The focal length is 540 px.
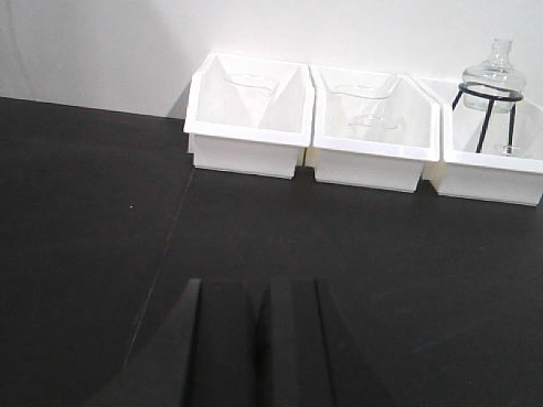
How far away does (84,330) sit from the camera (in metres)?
0.387

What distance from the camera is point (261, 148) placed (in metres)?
0.672

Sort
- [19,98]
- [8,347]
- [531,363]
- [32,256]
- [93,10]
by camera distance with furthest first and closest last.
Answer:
1. [19,98]
2. [93,10]
3. [32,256]
4. [531,363]
5. [8,347]

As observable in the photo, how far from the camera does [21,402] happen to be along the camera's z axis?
325 millimetres

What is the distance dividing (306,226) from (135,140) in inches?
11.98

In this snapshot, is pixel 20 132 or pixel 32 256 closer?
pixel 32 256

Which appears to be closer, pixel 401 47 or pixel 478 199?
pixel 478 199

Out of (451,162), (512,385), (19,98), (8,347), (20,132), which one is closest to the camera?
(8,347)

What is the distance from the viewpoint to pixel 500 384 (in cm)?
39.5

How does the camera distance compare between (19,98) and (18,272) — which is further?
(19,98)

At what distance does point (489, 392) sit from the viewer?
0.387 meters

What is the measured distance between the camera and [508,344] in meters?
0.438

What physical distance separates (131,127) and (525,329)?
58.0cm

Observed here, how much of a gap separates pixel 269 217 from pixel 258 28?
14.26 inches

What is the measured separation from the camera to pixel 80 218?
0.531 metres

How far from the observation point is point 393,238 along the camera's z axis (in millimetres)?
580

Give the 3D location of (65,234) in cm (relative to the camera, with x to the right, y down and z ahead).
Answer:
(-18.9, 2.8, 50.1)

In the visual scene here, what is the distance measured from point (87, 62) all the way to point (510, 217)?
641 millimetres

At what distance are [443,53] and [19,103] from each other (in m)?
0.658

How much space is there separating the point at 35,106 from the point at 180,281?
1.726ft

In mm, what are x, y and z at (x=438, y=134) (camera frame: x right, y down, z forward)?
(205, -86, 676)

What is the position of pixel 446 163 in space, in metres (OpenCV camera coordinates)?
(0.213, -0.049, 0.672)

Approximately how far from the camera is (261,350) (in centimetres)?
9.3
